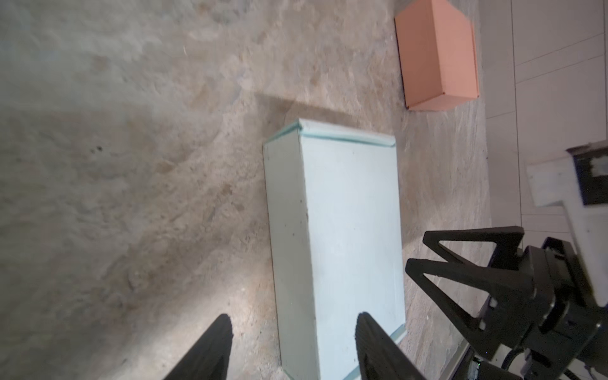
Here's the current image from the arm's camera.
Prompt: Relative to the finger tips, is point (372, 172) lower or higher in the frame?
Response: Higher

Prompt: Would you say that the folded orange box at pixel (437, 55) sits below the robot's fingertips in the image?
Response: No

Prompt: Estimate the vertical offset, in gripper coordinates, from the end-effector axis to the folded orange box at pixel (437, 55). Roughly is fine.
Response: Up 12 centimetres

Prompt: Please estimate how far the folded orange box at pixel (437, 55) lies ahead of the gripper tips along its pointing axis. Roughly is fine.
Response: About 21 centimetres

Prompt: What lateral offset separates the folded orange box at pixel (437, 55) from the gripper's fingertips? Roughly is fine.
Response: Right 16 centimetres

